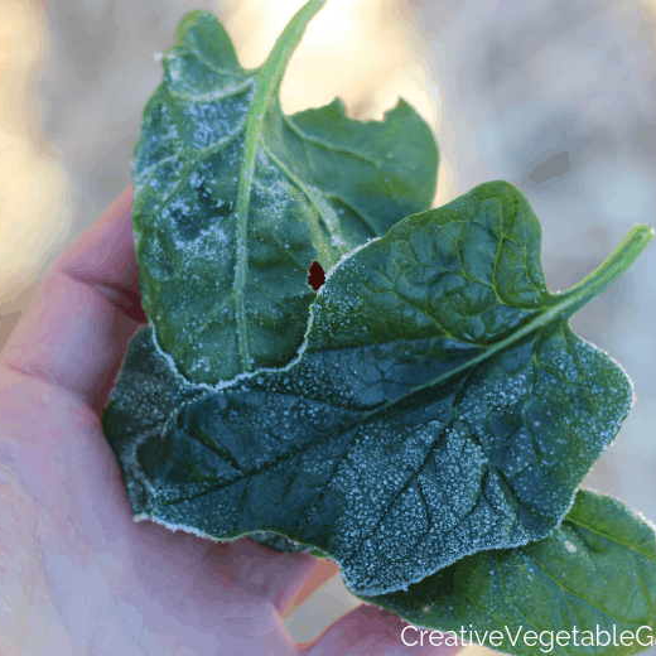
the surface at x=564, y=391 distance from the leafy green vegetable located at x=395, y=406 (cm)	3.8
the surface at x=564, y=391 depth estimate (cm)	22.6
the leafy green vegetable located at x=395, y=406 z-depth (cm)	22.9
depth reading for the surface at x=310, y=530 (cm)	22.5
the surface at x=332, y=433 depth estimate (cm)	22.7
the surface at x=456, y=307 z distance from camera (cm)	22.6
